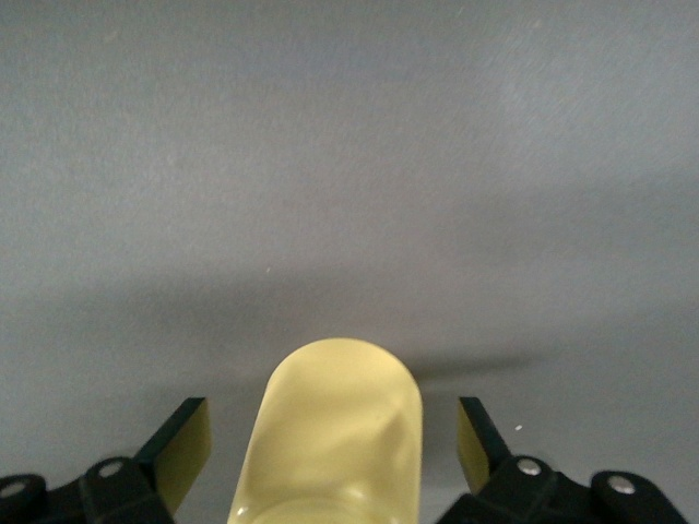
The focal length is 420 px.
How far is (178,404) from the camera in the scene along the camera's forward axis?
0.675 ft

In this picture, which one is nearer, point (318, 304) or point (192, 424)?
point (192, 424)

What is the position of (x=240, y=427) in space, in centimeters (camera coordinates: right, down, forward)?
(-5.5, 8.1, 20.7)

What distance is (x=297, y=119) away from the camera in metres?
0.18

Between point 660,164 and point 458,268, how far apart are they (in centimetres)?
9.5

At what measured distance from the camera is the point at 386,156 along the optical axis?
18.1 cm

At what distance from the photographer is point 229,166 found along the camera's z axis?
18.4cm

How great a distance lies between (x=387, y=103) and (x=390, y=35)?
0.088 ft

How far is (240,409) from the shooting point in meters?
0.20

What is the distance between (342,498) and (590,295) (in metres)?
0.14

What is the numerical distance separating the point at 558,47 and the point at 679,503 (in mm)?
223

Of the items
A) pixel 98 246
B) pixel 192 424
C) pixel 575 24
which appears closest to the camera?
pixel 192 424

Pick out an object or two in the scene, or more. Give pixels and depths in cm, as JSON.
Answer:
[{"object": "yellow cup", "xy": [334, 436], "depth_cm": 13.6}]

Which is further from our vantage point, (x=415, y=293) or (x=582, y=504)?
(x=415, y=293)

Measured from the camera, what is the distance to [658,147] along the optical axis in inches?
6.97

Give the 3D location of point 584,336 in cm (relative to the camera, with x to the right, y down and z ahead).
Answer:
(10.7, 3.4, 19.3)

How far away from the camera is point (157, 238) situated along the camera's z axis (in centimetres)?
19.1

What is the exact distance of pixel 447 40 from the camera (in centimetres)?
17.2
